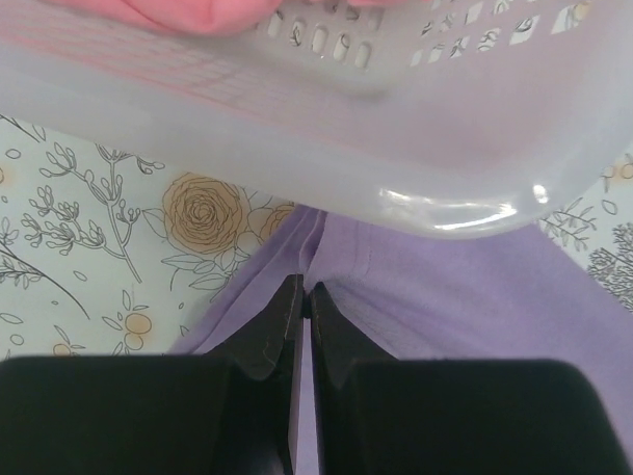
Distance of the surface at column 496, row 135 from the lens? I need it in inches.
approximately 3.6 inches
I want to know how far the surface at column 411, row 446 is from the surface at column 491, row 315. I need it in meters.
approximately 0.191 meters
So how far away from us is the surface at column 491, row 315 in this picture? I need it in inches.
approximately 7.9 inches
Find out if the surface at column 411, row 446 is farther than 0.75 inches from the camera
yes
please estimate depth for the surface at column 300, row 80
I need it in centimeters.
approximately 16.5 centimeters
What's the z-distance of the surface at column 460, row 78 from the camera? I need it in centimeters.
approximately 12.0 centimeters
